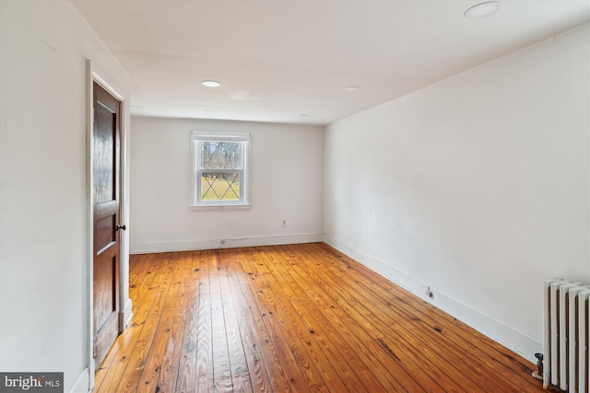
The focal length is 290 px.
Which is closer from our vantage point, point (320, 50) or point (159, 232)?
point (320, 50)

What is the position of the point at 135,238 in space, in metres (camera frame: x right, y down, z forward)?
(-2.76, 0.73, 4.95)

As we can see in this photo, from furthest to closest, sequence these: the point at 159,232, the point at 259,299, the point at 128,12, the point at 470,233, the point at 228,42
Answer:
the point at 159,232
the point at 259,299
the point at 470,233
the point at 228,42
the point at 128,12

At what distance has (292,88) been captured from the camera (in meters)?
3.19

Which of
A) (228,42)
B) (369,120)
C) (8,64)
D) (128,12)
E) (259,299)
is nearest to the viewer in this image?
(8,64)

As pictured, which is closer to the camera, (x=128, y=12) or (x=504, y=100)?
(x=128, y=12)

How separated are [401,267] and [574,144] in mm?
2154

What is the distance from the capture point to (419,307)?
299cm

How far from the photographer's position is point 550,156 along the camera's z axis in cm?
201

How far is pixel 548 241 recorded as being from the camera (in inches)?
79.9

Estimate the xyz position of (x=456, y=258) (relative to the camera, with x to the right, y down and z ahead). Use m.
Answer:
(1.56, 0.60, 2.77)

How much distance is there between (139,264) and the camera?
4.38 metres

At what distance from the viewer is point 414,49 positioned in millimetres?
2164

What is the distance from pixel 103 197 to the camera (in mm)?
2172

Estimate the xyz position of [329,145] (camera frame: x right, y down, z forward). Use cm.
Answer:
(67, -98, 557)

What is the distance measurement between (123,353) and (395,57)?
3.15m

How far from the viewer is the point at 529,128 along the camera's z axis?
84.3 inches

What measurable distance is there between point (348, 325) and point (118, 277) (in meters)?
2.07

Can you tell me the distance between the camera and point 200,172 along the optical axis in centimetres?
528

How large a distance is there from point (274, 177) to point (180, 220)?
1902mm

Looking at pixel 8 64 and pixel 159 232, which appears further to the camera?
pixel 159 232

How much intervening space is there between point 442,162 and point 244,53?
217 cm

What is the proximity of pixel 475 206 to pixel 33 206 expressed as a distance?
3.06m
